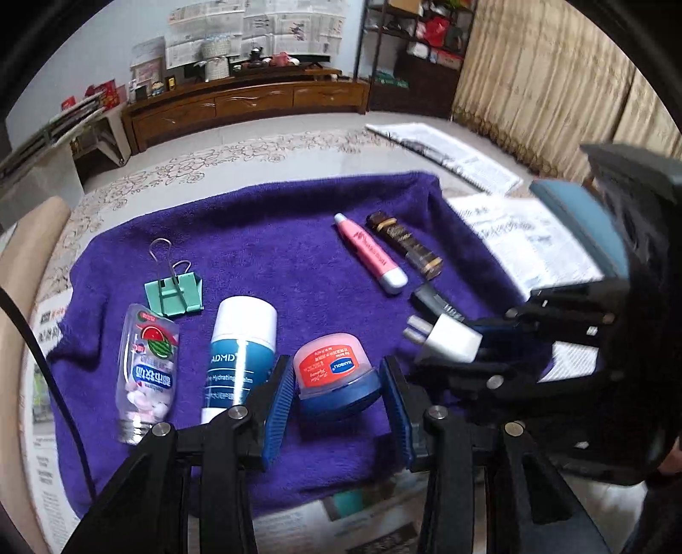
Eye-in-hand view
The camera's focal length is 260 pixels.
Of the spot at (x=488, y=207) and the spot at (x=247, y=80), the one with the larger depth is the spot at (x=247, y=80).
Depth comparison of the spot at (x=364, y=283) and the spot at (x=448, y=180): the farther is the spot at (x=448, y=180).
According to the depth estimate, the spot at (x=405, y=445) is 6.9 centimetres from the camera.
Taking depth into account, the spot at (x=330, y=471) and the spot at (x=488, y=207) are 32.8 centimetres apart.
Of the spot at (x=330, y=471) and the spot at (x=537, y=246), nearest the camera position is the spot at (x=330, y=471).
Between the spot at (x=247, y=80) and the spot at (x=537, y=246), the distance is 188.9 centimetres.
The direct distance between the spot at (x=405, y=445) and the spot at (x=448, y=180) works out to 35.4 centimetres.
